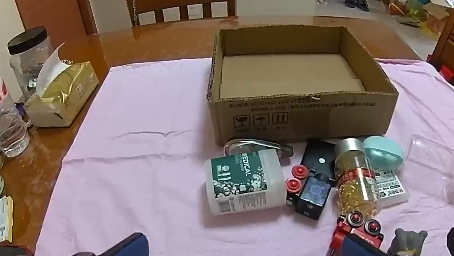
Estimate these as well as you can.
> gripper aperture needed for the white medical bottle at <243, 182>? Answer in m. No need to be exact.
0.08 m
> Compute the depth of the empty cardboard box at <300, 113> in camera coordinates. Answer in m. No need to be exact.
0.36 m
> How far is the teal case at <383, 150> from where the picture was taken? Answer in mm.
341 mm
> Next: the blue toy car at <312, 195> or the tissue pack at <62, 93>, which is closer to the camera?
the blue toy car
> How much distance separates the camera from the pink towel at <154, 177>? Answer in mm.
365 mm
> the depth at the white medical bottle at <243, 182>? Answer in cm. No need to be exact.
30 cm
